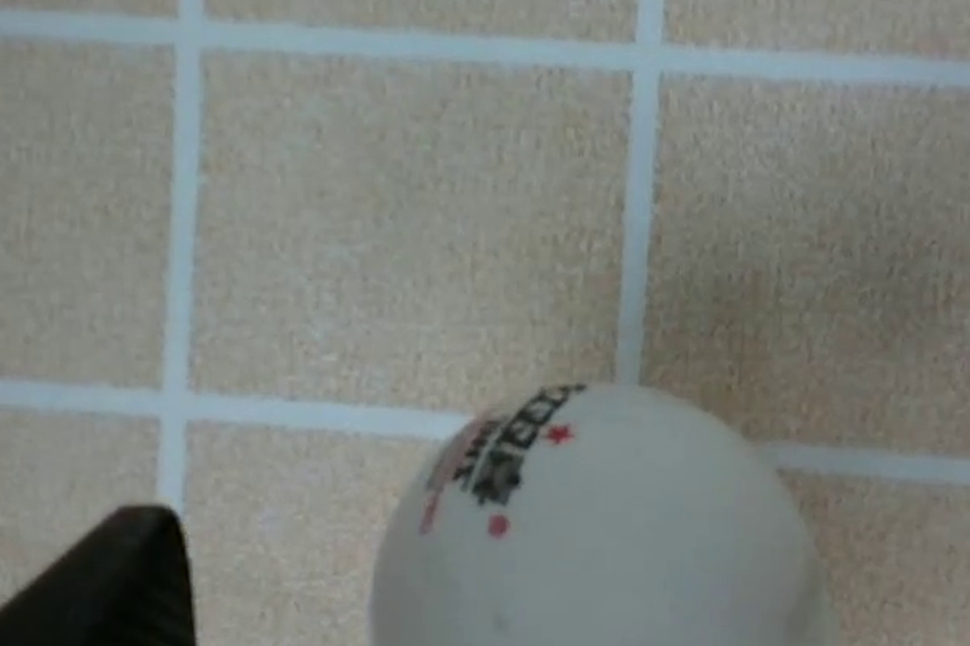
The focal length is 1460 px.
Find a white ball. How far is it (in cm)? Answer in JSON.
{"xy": [600, 608], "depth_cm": 11.1}
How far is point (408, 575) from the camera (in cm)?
12.0
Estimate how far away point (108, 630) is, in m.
0.10
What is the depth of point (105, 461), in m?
0.15
